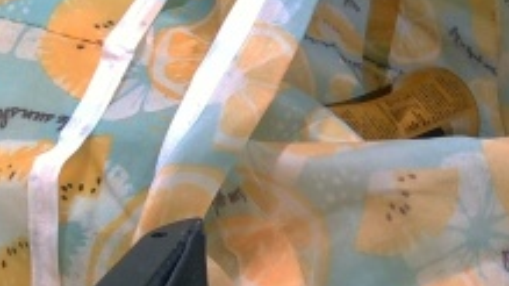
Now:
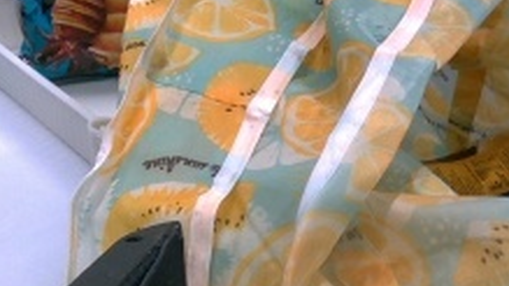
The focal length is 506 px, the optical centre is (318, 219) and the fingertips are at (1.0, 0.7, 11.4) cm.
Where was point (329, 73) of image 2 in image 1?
out of view
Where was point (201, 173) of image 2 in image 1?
[44, 127]
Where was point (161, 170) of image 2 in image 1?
out of view
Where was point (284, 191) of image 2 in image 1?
[147, 145]
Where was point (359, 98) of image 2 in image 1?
[232, 23]
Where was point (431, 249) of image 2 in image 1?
[328, 208]
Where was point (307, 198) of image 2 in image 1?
[166, 150]
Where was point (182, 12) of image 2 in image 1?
out of view
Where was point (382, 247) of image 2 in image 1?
[272, 209]
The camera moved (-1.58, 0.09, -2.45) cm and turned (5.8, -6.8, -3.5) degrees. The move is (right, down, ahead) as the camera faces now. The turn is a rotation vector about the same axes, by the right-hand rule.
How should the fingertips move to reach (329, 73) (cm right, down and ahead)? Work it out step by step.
In image 1: out of view, so can't triangulate
Depth ≈ 19.0 cm
Right of the camera = (x - centre x) * depth / focal length = (329 - 318) * 19.0 / 506 = 0.4 cm
Down from the camera = (y - centre y) * depth / focal length = (73 - 219) * 19.0 / 506 = -5.5 cm
From the fingertips = (right, down, depth) - fingertips = (0.4, -5.5, 19.0) - (1.0, 0.7, 11.4) = (-0.6, -6.2, 7.6) cm
Between the fingers? no
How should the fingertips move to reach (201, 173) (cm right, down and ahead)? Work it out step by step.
In image 1: (44, 127)
Lens distortion: small
Without the rotation = (44, 127) rotated by (-5.8, 6.8, 3.5) degrees = (125, 169)
Shift in x = 125 - 201 = -76 px
Pixels from centre = 125 - 318 = -193 px
Depth = (focal length * move right - pixels from centre * move ahead) / shift = (506 * (-1.58) - (-193) * (-2.45)) / (-76) = (-799.48 - 472.85) / (-76) = -1272.33 / (-76) = 16.7 cm
Right of the camera = (x - centre x) * depth / focal length = (201 - 318) * 16.7 / 506 = -3.9 cm
Down from the camera = (y - centre y) * depth / focal length = (173 - 219) * 16.7 / 506 = -1.5 cm
From the fingertips = (right, down, depth) - fingertips = (-3.9, -1.5, 16.7) - (1.0, 0.7, 11.4) = (-4.9, -2.2, 5.3) cm
Between the fingers? no
